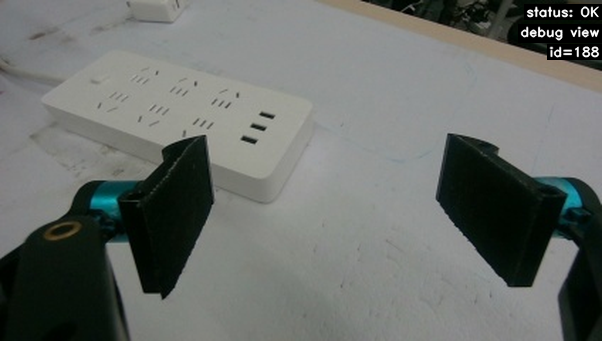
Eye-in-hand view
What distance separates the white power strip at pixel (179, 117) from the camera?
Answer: 0.237 meters
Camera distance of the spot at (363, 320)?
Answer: 0.172 meters
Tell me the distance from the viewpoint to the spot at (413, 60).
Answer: 0.333 meters
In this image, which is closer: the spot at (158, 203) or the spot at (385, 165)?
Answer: The spot at (158, 203)
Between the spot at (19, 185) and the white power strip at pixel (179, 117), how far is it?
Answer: 0.133 meters
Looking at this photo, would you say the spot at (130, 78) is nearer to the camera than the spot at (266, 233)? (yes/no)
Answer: No
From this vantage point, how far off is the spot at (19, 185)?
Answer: 0.234 meters
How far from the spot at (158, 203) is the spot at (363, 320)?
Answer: 0.142 meters
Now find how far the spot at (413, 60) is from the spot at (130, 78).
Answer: 0.282 meters
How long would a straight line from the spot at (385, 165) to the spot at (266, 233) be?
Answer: 0.107 meters
